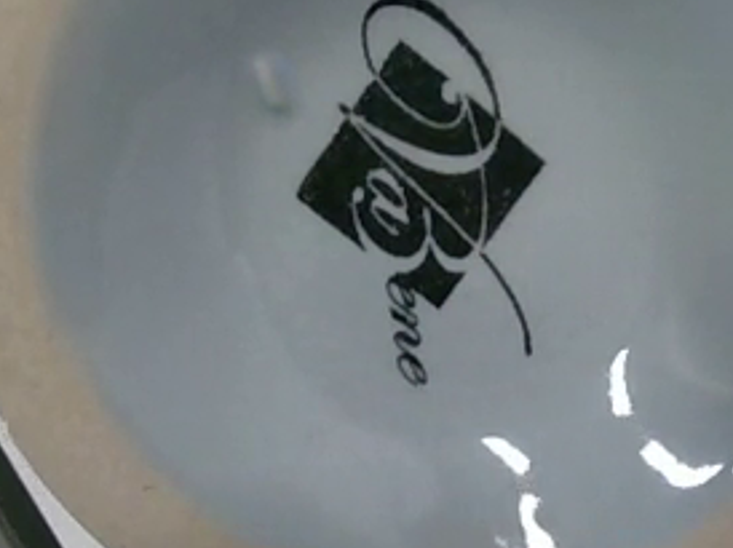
Estimate, in the real 3D scene, the distance from the spot at pixel (x=678, y=204) to the spot at pixel (x=632, y=509). ~25 mm
Taking depth into account, what's the distance between the spot at pixel (x=287, y=388) and the spot at pixel (x=432, y=78)? approx 27 mm
So how far away from us is the spot at pixel (x=678, y=204) in this picture? Estimated at 83 mm.
Could you estimate how far the spot at pixel (x=432, y=78) is from the camera? It's roughly 85 mm from the lens.
From the camera, how far is the spot at pixel (x=632, y=509)? Maybe 81 mm.
Tell me how far into the scene the spot at pixel (x=536, y=196) sits, measured from the camera. Approximately 85 mm.
What's the depth to the spot at pixel (x=287, y=388)? Looks like 87 mm.
